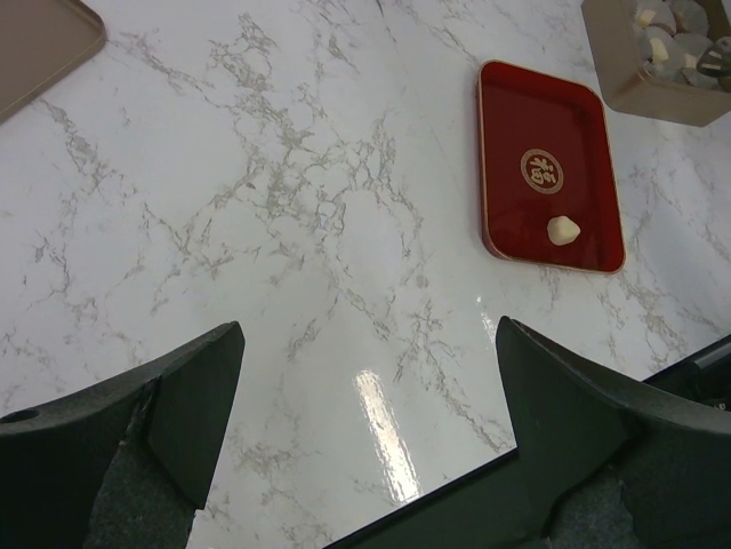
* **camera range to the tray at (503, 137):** 49.4 cm
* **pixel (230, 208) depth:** 38.3 cm
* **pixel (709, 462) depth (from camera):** 5.5 cm
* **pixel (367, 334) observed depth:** 38.6 cm
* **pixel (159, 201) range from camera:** 36.8 cm
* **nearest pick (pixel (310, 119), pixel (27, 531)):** pixel (27, 531)
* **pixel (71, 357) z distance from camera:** 31.8 cm
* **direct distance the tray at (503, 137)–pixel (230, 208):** 30.4 cm
